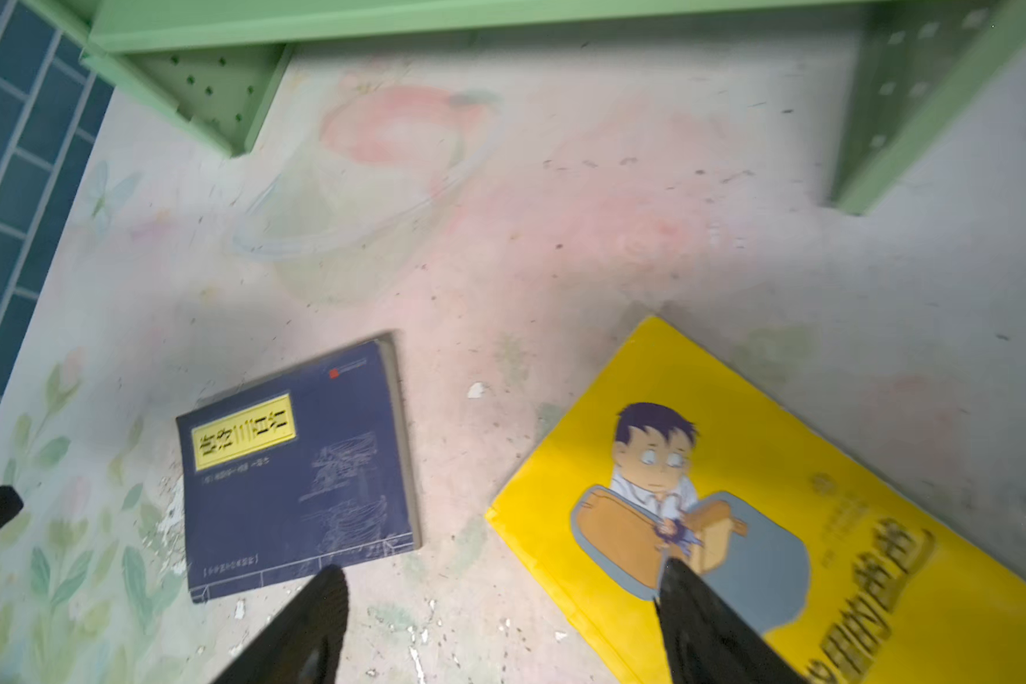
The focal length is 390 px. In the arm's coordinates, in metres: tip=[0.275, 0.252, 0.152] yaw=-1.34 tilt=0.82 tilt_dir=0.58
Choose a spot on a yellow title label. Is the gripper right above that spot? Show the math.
Yellow title label: pixel (260, 427)
Going straight down, the gripper lands at: (574, 525)
Gap right in the image ≈ -0.226 m
Gap up in the image ≈ 0.058 m
Image right, in the arm's axes = (cos(yaw), sin(yaw)) = (cos(-1.34), sin(-1.34)) = (0.229, -0.973)
Image up, in the arm's axes = (-sin(yaw), cos(yaw)) = (0.973, 0.229)
Move = gap right × image right + gap up × image up = -0.226 × (0.229, -0.973) + 0.058 × (0.973, 0.229) = (0.005, 0.233) m
New position = tip + move = (0.275, 0.252) + (0.005, 0.233) = (0.280, 0.485) m
Distance to move = √(0.005² + 0.233²) = 0.233 m
Lined up (within 0.02 m)? 0.233 ≥ 0.02, so no
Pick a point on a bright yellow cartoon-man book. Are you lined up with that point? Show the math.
Bright yellow cartoon-man book: pixel (679, 468)
Going straight down, the gripper lands at: (574, 525)
Gap right in the image ≈ 0.054 m
Gap up in the image ≈ 0.026 m
Image right, in the arm's axes = (cos(yaw), sin(yaw)) = (cos(-1.34), sin(-1.34)) = (0.229, -0.973)
Image up, in the arm's axes = (-sin(yaw), cos(yaw)) = (0.973, 0.229)
Move = gap right × image right + gap up × image up = 0.054 × (0.229, -0.973) + 0.026 × (0.973, 0.229) = (0.038, -0.047) m
New position = tip + move = (0.275, 0.252) + (0.038, -0.047) = (0.313, 0.205) m
Distance to move = √(0.038² + (-0.047)²) = 0.060 m
Lined up (within 0.02 m)? 0.060 ≥ 0.02, so no
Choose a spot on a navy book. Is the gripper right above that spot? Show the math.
Navy book: pixel (295, 451)
Going straight down, the gripper lands at: (574, 525)
Gap right in the image ≈ -0.194 m
Gap up in the image ≈ 0.040 m
Image right, in the arm's axes = (cos(yaw), sin(yaw)) = (cos(-1.34), sin(-1.34)) = (0.229, -0.973)
Image up, in the arm's axes = (-sin(yaw), cos(yaw)) = (0.973, 0.229)
Move = gap right × image right + gap up × image up = -0.194 × (0.229, -0.973) + 0.040 × (0.973, 0.229) = (-0.006, 0.198) m
New position = tip + move = (0.275, 0.252) + (-0.006, 0.198) = (0.269, 0.450) m
Distance to move = √((-0.006)² + 0.198²) = 0.198 m
Lined up (within 0.02 m)? 0.198 ≥ 0.02, so no
